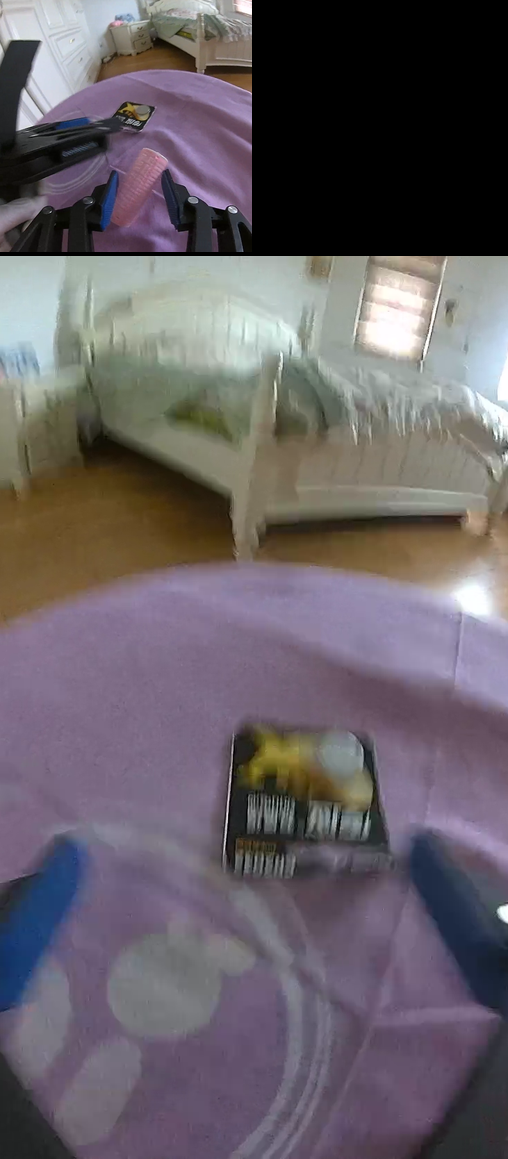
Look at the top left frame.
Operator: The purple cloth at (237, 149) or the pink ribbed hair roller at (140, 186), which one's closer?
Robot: the pink ribbed hair roller
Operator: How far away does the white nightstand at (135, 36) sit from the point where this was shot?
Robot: 176.8 centimeters
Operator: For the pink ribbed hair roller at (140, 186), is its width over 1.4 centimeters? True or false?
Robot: true
